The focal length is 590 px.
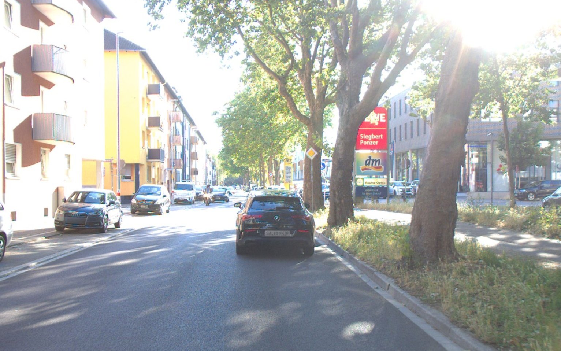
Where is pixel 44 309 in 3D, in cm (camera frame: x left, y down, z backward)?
(308, 166, -760)

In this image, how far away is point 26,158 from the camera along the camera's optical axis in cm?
2415

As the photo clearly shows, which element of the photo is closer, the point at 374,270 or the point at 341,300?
the point at 341,300

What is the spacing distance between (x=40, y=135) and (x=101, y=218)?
276 inches

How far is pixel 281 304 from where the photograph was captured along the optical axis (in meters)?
7.70

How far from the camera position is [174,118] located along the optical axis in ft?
239

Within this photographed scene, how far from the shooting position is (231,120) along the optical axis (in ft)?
225

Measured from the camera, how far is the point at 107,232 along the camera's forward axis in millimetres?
20385

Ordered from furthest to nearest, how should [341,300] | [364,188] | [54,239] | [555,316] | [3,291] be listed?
[364,188]
[54,239]
[3,291]
[341,300]
[555,316]

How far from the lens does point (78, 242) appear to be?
16.8 meters

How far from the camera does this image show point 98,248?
15349 mm

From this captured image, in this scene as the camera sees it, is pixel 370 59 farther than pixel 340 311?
Yes

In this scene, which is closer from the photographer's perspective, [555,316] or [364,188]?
[555,316]

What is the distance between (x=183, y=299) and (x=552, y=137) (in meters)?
51.2

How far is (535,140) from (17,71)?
138ft

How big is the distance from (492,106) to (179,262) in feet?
101

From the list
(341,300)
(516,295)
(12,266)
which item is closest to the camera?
(516,295)

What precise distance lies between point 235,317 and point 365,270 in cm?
463

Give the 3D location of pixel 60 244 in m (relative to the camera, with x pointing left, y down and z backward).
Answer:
(6.06, 1.82, -16.12)

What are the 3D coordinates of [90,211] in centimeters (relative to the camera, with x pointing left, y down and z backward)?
(641, 116, -1981)

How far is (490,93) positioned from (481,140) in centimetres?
2757

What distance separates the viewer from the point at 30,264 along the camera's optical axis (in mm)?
12127

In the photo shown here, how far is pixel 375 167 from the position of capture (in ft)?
123
